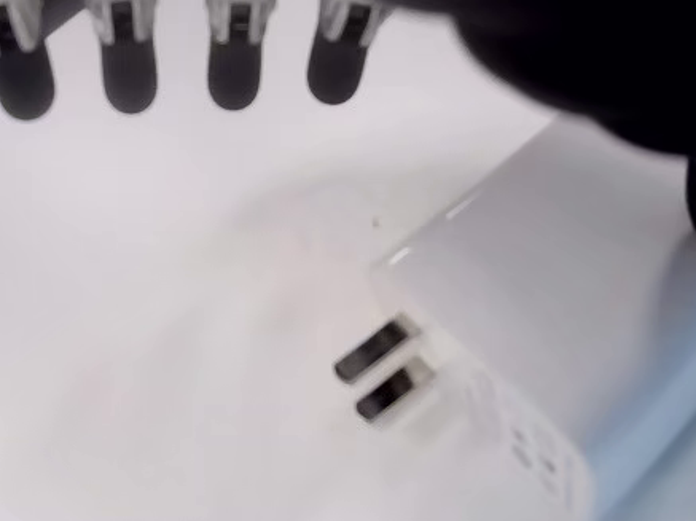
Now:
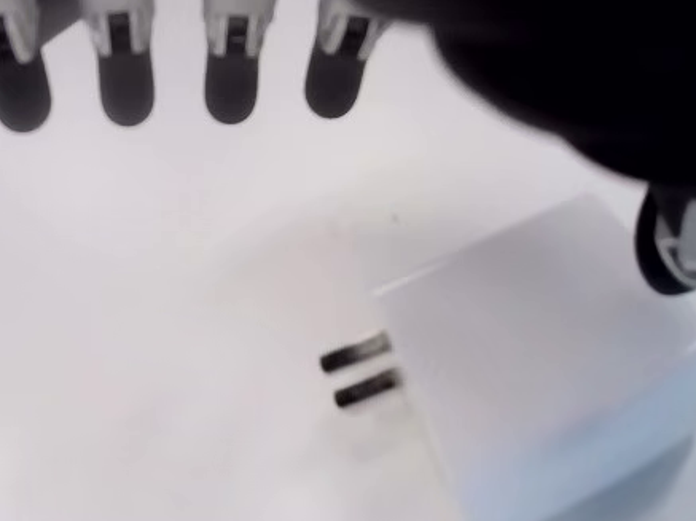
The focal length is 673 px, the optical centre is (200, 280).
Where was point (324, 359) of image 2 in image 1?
moved
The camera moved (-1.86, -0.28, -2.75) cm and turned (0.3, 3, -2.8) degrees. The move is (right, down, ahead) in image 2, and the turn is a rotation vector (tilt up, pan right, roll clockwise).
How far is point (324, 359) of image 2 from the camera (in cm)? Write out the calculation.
Same point in image 1: it moved, so can't triangulate
Depth by eye ≈ 17.3 cm
